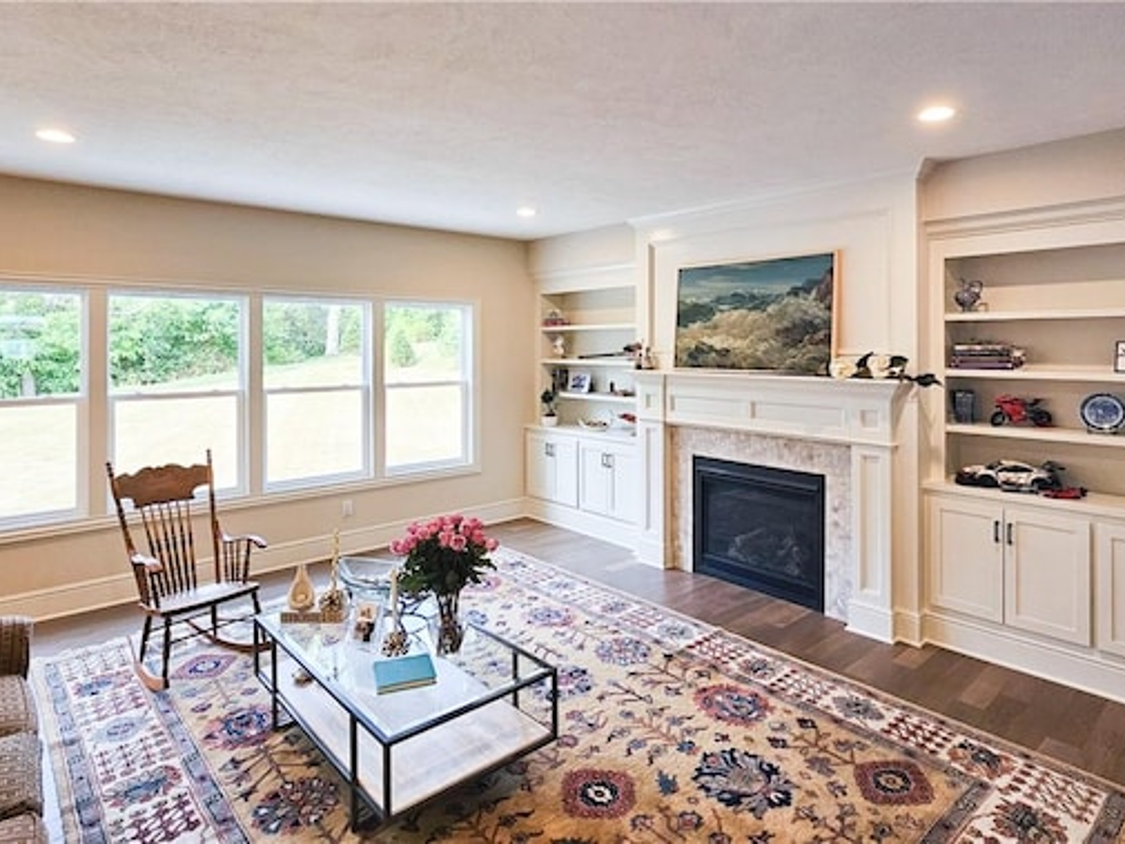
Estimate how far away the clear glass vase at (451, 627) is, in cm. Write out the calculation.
Edge pixels: (449, 593), (451, 654)
Actual size ≈ 24.5 cm
Size in the image = √((451 − 449)² + (654 − 593)²) = 61 px
Focal length ≈ 680 px
Depth = focal length × actual size ÷ size in the image = 680 × 24.5 ÷ 61 = 273.1 cm
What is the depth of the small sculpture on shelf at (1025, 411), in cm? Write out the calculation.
Edge pixels: (990, 415), (1053, 416)
Actual size ≈ 34.0 cm
Size in the image = √((1053 − 990)² + (416 − 415)²) = 63 px
Depth = focal length × actual size ÷ size in the image = 680 × 34.0 ÷ 63 = 367.0 cm
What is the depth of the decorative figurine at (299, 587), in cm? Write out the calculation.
Edge pixels: (305, 564), (299, 612)
Actual size ≈ 21.2 cm
Size in the image = √((305 − 299)² + (612 − 564)²) = 48 px
Depth = focal length × actual size ÷ size in the image = 680 × 21.2 ÷ 48 = 300.3 cm
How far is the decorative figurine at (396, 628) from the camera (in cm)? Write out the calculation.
Edge pixels: (400, 570), (390, 657)
Actual size ≈ 34.9 cm
Size in the image = √((400 − 390)² + (657 − 570)²) = 88 px
Depth = focal length × actual size ÷ size in the image = 680 × 34.9 ÷ 88 = 269.7 cm
